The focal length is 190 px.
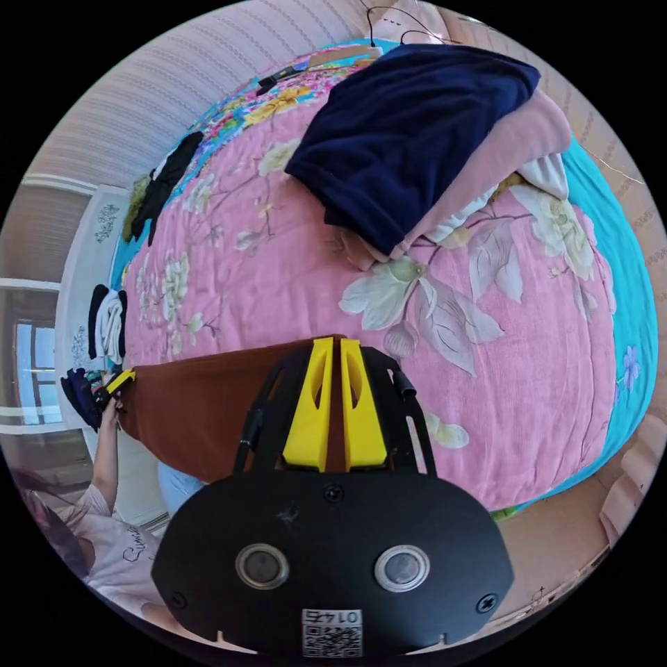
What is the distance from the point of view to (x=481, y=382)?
0.557 feet

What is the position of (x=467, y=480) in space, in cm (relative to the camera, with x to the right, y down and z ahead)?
(15.9, 16.7, 16.4)

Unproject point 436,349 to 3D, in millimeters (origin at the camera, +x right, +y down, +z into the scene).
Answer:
(108, 9, 190)

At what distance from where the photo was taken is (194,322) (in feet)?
1.112

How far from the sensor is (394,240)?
152 millimetres

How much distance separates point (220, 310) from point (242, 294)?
0.064 metres

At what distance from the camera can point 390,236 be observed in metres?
0.149

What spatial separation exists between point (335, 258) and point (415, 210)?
12.4 cm

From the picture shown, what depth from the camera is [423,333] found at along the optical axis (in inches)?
7.68

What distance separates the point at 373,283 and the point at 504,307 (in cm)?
15.3

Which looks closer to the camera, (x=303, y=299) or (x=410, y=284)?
(x=410, y=284)

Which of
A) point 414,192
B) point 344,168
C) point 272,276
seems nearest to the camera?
point 414,192

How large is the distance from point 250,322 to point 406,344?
22.3cm

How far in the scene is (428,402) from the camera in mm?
191

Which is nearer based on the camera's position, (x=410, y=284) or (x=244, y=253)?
(x=410, y=284)

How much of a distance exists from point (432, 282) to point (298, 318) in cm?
16.9

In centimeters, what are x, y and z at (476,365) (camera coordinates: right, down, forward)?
(15.0, 2.6, 17.3)

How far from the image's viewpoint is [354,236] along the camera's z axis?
0.661ft

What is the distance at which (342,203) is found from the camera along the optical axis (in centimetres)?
16.1

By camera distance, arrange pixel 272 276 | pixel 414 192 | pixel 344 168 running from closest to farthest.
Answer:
pixel 414 192, pixel 344 168, pixel 272 276

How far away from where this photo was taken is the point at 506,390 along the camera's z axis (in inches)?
6.19

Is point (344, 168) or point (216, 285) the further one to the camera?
point (216, 285)

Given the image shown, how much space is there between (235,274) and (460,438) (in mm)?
408
